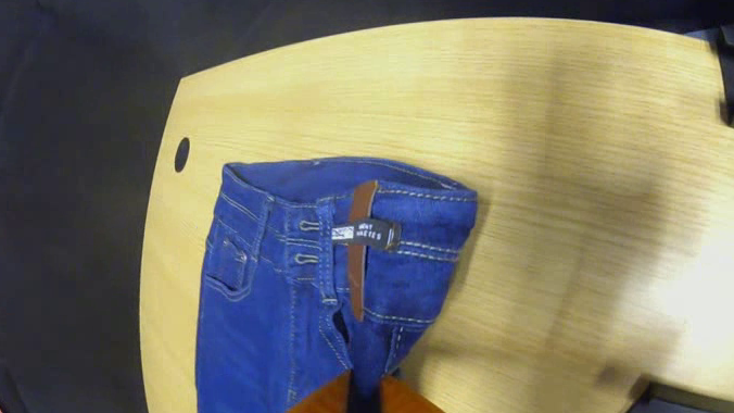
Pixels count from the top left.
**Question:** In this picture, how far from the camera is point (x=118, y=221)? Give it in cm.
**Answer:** 43.2 centimetres

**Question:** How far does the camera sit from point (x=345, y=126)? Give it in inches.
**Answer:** 8.3 inches

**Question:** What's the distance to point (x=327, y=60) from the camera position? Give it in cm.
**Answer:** 23.7 centimetres

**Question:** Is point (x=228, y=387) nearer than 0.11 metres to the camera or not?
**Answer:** nope

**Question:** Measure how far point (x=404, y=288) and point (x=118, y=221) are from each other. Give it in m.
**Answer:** 0.491 metres

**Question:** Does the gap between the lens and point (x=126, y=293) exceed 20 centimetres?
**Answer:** yep

